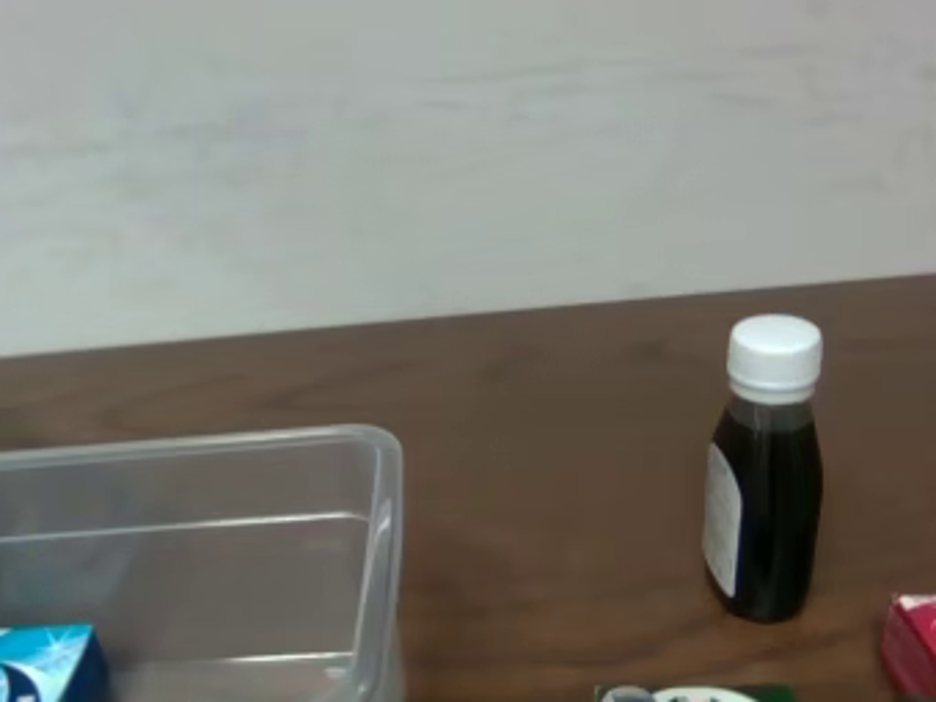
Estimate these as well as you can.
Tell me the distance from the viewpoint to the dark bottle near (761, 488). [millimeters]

approximately 309 millimeters

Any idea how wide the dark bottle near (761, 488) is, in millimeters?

approximately 37 millimeters

